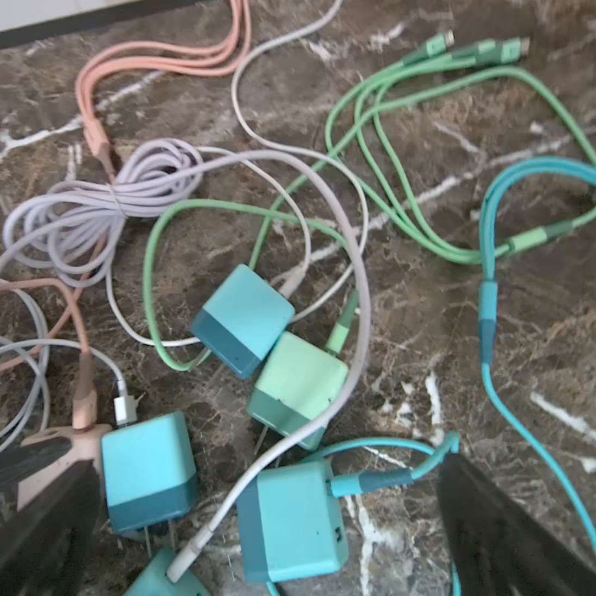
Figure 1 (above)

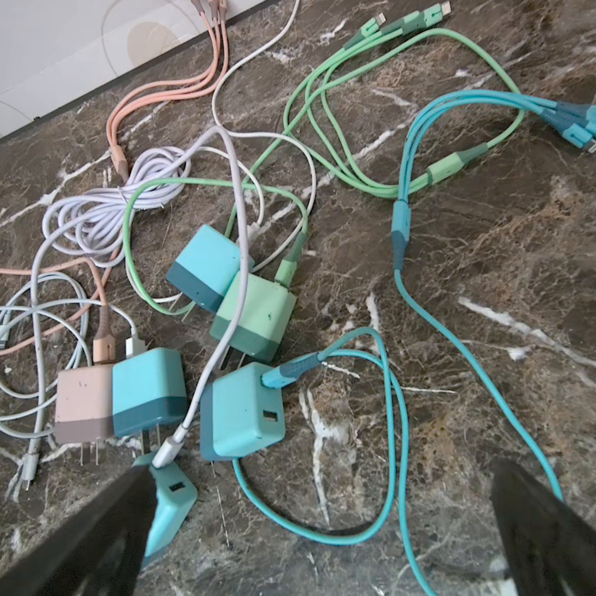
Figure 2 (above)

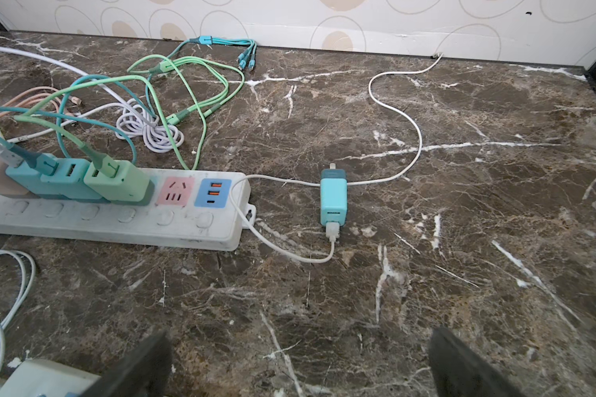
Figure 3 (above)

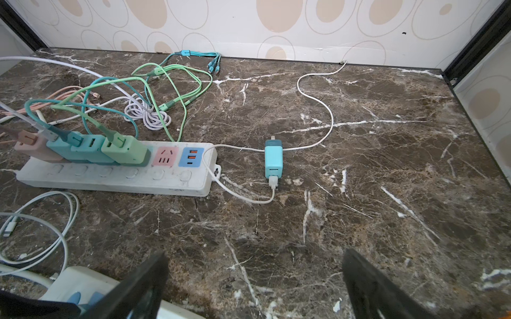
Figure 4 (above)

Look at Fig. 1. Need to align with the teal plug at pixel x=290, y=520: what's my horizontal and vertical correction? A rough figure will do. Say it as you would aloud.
Right zero inches, down three inches.
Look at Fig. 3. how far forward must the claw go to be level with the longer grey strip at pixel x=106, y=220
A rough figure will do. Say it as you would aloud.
Seven inches.
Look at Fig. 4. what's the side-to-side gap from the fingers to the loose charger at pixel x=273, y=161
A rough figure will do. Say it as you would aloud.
Right one inch.
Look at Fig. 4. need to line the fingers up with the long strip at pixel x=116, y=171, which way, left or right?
Left.
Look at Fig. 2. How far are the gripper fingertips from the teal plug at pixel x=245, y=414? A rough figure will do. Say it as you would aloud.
Four inches.
